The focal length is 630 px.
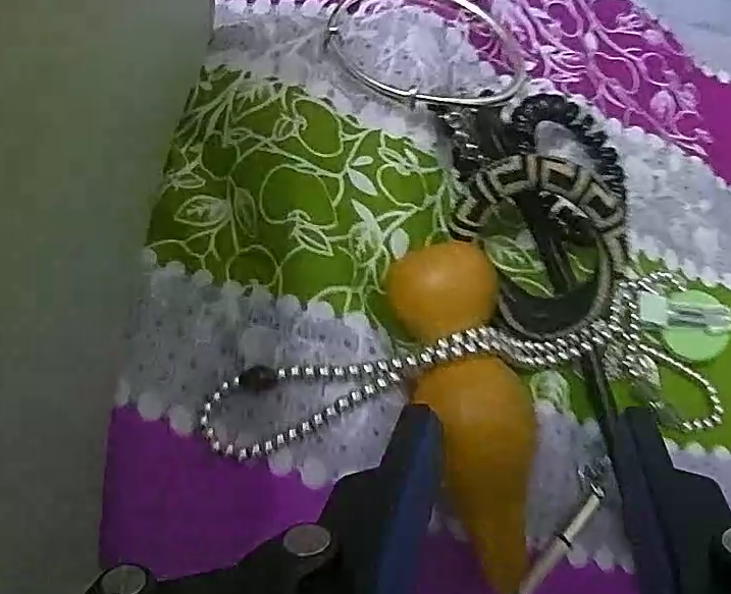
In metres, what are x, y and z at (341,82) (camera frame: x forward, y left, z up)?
(0.183, 0.009, 0.064)

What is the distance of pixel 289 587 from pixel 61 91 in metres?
0.076

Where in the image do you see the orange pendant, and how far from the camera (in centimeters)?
(477, 400), 14.0 centimeters

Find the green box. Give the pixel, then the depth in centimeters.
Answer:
(3, 186), 7.3 centimeters

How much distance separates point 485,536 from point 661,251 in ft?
0.389

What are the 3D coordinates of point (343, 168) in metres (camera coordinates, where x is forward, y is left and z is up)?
(0.171, 0.007, 0.035)

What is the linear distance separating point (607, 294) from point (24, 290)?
0.135 metres

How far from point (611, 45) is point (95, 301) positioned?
0.209 metres

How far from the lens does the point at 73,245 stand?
10.6cm

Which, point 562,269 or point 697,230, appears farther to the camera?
point 697,230

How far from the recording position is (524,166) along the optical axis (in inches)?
6.12

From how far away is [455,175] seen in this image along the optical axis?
187 mm

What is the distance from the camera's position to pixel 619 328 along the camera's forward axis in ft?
0.574

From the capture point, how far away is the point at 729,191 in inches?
8.49

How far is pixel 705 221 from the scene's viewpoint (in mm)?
203

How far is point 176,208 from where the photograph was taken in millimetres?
167

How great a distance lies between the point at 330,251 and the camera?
0.156 meters

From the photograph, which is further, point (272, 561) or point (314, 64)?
point (314, 64)
